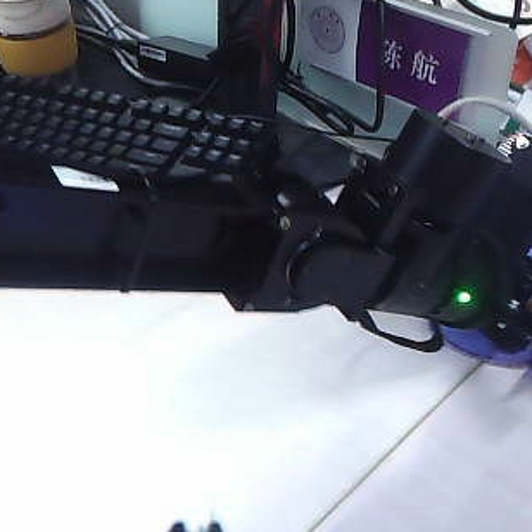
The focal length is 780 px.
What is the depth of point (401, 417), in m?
0.516
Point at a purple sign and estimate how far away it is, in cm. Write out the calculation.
Location: (424, 52)
Endpoints: (393, 96), (421, 19)
Apparent size = √((421 − 393)² + (96 − 19)²) = 82 px
Actual size ≈ 7.5 cm
Distance = focal length × actual size / apparent size = 780 × 7.5 / 82 = 71.3 cm
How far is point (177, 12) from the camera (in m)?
0.903
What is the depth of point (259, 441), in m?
0.499
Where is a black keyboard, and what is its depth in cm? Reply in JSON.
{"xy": [56, 121], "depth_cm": 73.3}
